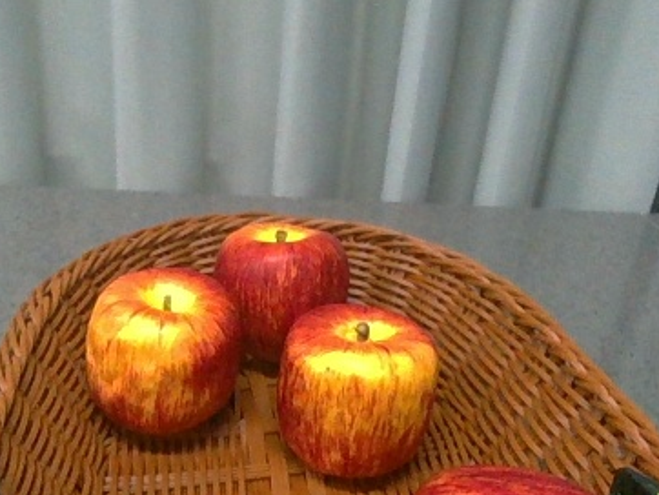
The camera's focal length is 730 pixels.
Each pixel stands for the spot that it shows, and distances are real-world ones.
- pixel (39,303) distance from pixel (583,102): 536 mm
- nearer the camera, pixel (252,257) or pixel (479,217): Pixel (252,257)
- Euclidean pixel (252,257)–pixel (627,339): 260 mm
- depth to pixel (46,20): 623 mm
- camera-to-pixel (39,303) distance: 311 mm
- depth to pixel (627,339): 474 mm
- larger camera distance pixel (172,293) or pixel (583,102): Pixel (583,102)
- real distance pixel (172,293) to pixel (46,20): 421 mm
